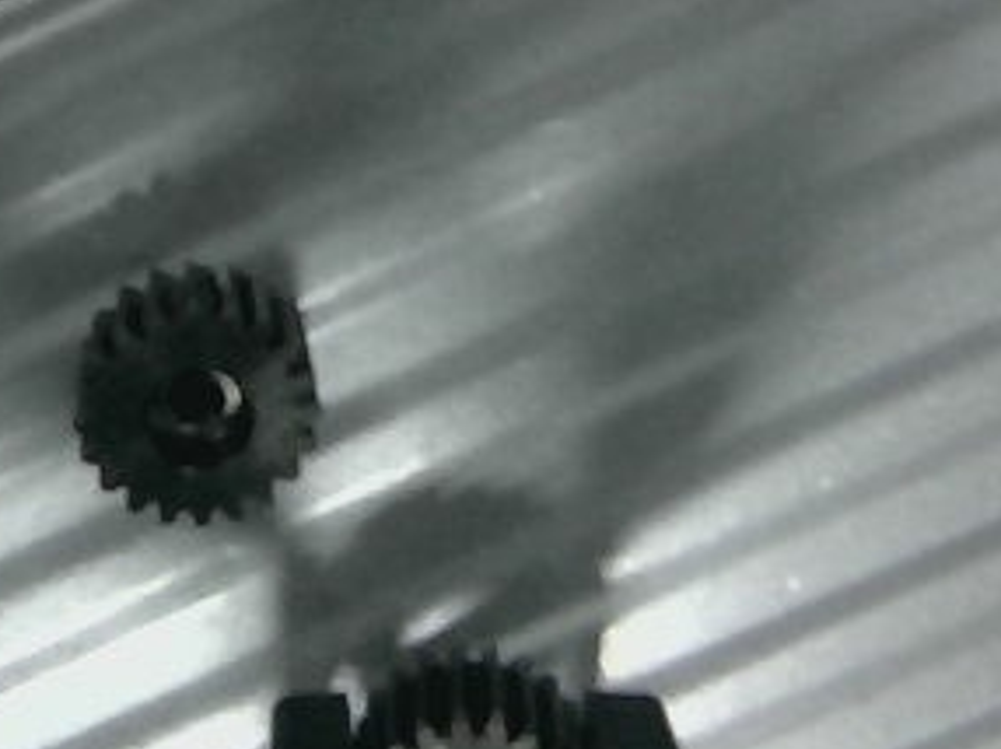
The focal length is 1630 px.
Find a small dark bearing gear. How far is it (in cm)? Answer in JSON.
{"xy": [194, 404], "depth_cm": 14.4}
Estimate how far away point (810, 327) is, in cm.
15.5
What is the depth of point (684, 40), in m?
0.148
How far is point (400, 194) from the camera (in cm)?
14.9
